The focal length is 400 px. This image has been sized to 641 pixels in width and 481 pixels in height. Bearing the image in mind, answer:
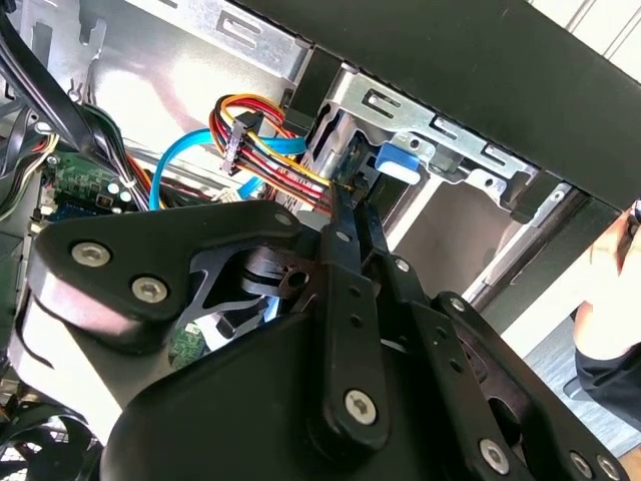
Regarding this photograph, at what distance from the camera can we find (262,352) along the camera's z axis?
0.244 ft

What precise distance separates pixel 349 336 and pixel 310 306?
17mm

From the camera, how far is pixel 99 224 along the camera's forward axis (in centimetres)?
7.7

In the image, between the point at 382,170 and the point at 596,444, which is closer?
the point at 596,444

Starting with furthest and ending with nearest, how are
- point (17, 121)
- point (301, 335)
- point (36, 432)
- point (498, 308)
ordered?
point (36, 432) > point (17, 121) > point (498, 308) > point (301, 335)

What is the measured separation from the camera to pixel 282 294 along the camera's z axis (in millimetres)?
111

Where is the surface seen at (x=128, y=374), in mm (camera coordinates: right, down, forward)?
(-33, 23, 67)

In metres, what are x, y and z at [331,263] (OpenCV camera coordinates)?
(0.003, 0.006, 0.100)

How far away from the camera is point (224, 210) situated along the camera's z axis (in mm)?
101

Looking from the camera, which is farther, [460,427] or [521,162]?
[521,162]

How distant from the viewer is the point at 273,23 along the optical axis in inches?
4.23

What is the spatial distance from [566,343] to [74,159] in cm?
205.1

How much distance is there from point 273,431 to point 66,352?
0.129 feet

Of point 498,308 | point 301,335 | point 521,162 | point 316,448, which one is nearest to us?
point 316,448

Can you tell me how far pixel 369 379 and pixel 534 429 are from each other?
4.5cm

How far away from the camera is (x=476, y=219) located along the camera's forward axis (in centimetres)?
21.2

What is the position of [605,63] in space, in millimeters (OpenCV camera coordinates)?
(86, -53, 118)

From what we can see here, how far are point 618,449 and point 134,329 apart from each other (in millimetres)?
3161

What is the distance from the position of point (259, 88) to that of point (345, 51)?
0.596 feet

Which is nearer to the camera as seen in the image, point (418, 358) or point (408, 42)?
point (418, 358)

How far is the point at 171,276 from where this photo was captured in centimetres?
7.6

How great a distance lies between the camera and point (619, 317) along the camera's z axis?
406 mm

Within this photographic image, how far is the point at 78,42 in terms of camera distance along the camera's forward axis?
7.93 inches
